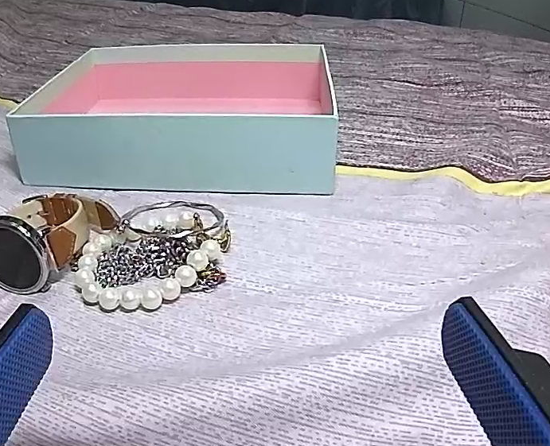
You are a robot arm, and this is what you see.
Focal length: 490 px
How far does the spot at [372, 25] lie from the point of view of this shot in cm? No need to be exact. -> It's about 57 cm away.
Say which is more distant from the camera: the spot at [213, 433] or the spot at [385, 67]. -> The spot at [385, 67] sits farther back.
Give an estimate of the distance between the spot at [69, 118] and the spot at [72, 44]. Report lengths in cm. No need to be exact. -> Close to 32 cm.
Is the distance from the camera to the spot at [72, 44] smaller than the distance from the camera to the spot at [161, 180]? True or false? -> False.
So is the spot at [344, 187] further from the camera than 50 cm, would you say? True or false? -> False.
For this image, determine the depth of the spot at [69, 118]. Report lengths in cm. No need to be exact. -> The depth is 26 cm.
